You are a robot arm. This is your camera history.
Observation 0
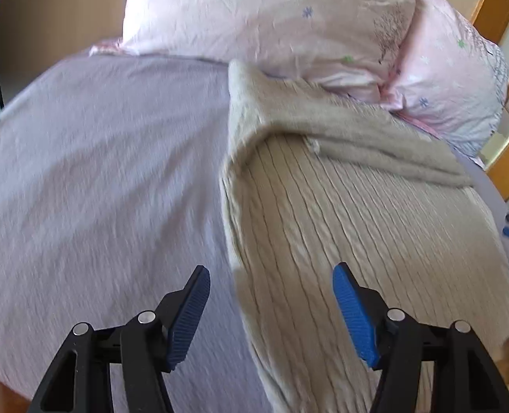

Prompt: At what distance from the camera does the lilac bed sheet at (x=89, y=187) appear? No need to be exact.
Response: About 135 mm

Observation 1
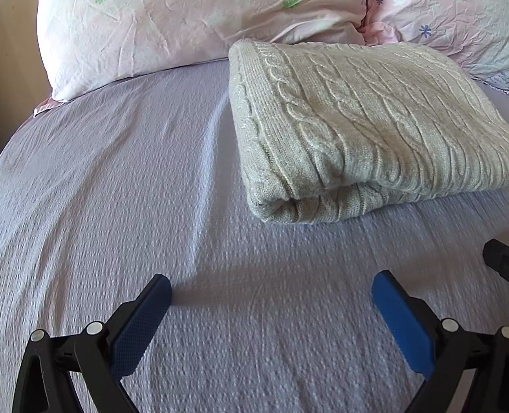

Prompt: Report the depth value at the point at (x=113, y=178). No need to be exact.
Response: About 194 mm

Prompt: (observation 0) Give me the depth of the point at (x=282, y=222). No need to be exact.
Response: About 156 mm

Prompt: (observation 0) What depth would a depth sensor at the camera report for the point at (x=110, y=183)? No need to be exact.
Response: About 142 mm

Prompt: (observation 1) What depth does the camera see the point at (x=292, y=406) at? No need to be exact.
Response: About 89 mm

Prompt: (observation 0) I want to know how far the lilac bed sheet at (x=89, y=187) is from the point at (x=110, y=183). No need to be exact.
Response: About 17 mm

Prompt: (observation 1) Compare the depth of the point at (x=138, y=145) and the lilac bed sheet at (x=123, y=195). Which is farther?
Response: The point at (x=138, y=145)

